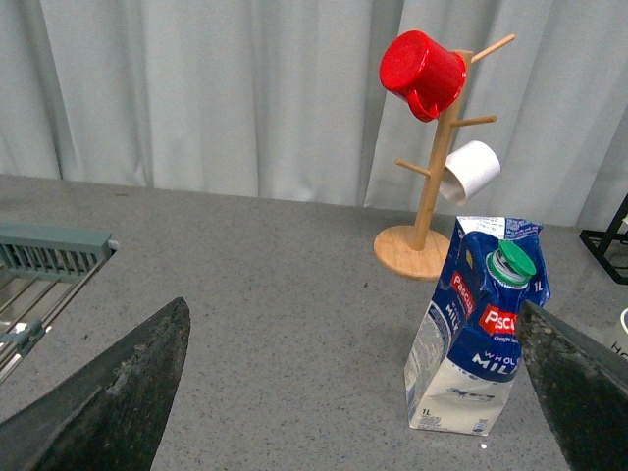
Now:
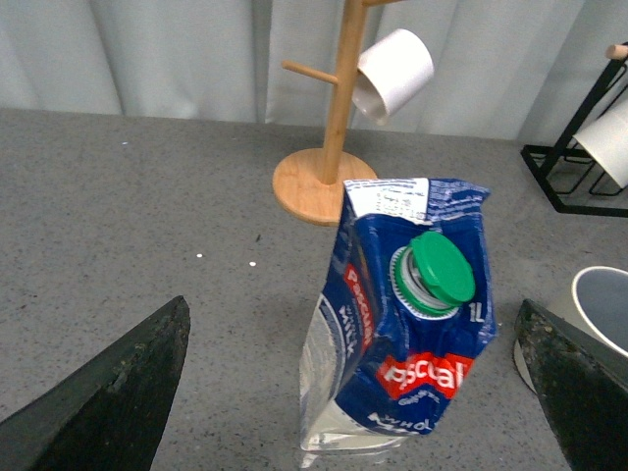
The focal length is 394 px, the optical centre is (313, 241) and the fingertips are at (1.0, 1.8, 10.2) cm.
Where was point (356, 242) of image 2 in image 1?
[464, 248]
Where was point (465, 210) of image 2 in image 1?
[528, 234]
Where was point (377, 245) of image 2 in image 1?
[478, 246]
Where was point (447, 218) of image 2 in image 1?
[518, 238]
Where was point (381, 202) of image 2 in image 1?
[478, 227]
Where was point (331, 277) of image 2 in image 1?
[440, 286]
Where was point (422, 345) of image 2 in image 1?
[506, 306]
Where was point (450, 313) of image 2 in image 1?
[523, 285]
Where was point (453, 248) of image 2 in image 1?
[523, 252]
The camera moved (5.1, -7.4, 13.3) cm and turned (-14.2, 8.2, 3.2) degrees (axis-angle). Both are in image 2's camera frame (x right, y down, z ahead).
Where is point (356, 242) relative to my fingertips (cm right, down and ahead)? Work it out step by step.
In image 1: (464, 248)
Lens distortion: small
Corrected for the turn = (464, 248) rotated by (14.2, -8.2, -3.2) degrees = (403, 144)
Disparity in y = 144 - 242 = -98 px
Pixels from centre = 144 - 241 = -97 px
Depth = (focal length × move down - pixels from centre × move ahead) / disparity = (394 × (-7.4) - (-97) × 13.3) / (-98) = (-2915.6 - (-1290.1)) / (-98) = -1625.5 / (-98) = 16.6 cm
Right of the camera = (x - centre x) × depth / focal length = (356 - 313) × 16.6 / 394 = 1.8 cm
Down from the camera = (y - centre y) × depth / focal length = (242 - 241) × 16.6 / 394 = 0.0 cm
From the fingertips = (right, down, depth) - fingertips = (1.8, 0.0, 16.6) - (1.0, 1.8, 10.2) = (0.8, -1.8, 6.4) cm
Is that point where the fingertips would close? no
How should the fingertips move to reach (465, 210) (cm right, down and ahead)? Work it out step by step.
In image 1: (528, 234)
Lens distortion: small
Corrected for the turn = (528, 234) rotated by (14.2, -8.2, -3.2) degrees = (463, 127)
Disparity in y = 127 - 210 = -83 px
Pixels from centre = 127 - 241 = -114 px
Depth = (focal length × move down - pixels from centre × move ahead) / disparity = (394 × (-7.4) - (-114) × 13.3) / (-83) = (-2915.6 - (-1516.2)) / (-83) = -1399.4 / (-83) = 16.9 cm
Right of the camera = (x - centre x) × depth / focal length = (465 - 313) × 16.9 / 394 = 6.5 cm
Down from the camera = (y - centre y) × depth / focal length = (210 - 241) × 16.9 / 394 = -1.3 cm
From the fingertips = (right, down, depth) - fingertips = (6.5, -1.3, 16.9) - (1.0, 1.8, 10.2) = (5.5, -3.1, 6.7) cm
Is that point where the fingertips would close? no
